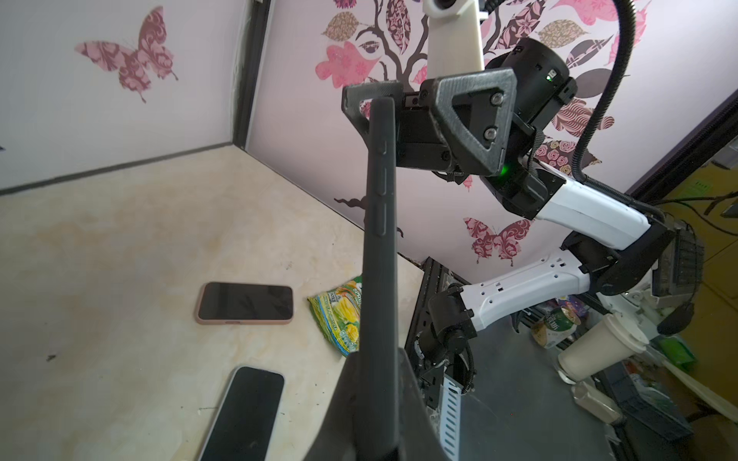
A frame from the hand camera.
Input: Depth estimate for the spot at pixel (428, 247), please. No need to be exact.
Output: Around 81 centimeters
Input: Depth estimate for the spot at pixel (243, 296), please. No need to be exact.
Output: Around 45 centimeters
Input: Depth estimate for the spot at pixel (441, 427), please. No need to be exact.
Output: Around 44 centimeters
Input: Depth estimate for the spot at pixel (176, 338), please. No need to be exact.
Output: Around 37 centimeters
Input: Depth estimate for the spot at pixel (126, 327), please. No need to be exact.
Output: Around 36 centimeters
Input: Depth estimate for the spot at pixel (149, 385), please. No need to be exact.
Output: Around 33 centimeters
